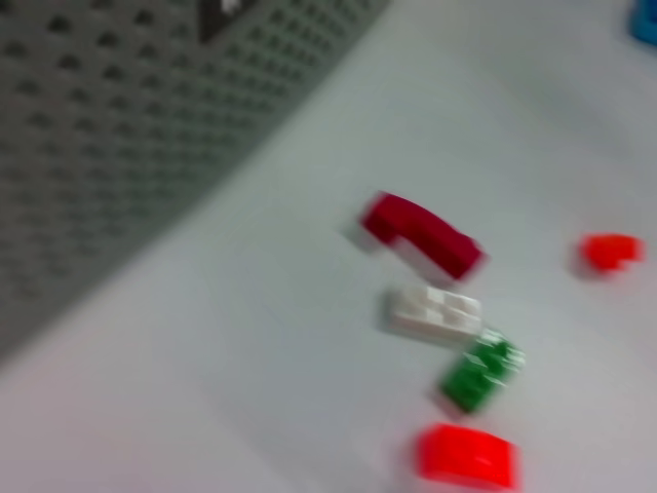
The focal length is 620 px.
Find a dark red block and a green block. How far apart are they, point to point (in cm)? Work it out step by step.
Dark red block: pixel (423, 237), depth ≈ 25.4 cm
Green block: pixel (479, 372), depth ≈ 23.3 cm
Gap across the image ≈ 5.3 cm
Depth gap = 25.4 - 23.3 = 2.1 cm
Straight-line distance = √(gap across the image² + depth gap²) = √(5.3² + 2.1²) = 5.7 cm
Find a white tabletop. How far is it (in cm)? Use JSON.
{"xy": [205, 389], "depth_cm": 21.9}
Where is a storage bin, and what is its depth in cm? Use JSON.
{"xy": [123, 134], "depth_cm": 16.2}
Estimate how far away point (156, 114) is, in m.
0.169
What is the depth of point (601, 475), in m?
0.235
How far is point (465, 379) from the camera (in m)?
0.231
